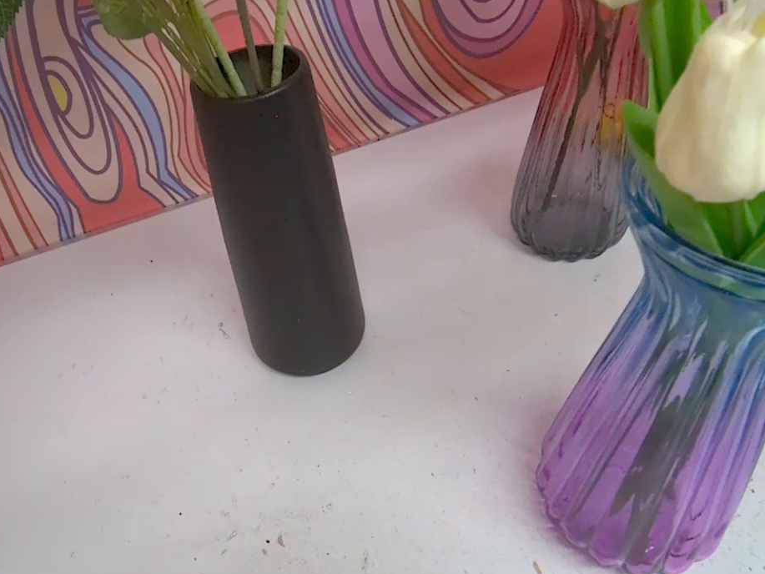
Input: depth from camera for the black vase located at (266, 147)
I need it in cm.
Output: roughly 32.2 centimetres
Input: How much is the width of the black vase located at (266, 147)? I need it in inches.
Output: roughly 3.1 inches
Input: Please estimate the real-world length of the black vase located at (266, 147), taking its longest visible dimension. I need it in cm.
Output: roughly 20.1 centimetres
